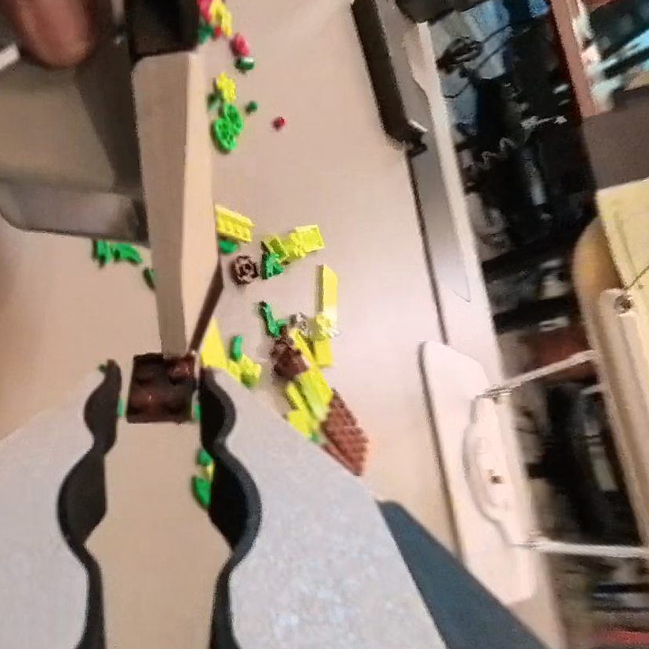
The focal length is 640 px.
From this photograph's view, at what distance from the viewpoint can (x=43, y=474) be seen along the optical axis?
0.087 metres

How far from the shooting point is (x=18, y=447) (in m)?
0.092

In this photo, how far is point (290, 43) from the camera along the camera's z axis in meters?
0.514

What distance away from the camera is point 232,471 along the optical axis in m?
0.098

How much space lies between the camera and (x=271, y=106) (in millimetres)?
453

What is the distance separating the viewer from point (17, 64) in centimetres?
14.7

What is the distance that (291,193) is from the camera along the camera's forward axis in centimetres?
44.0
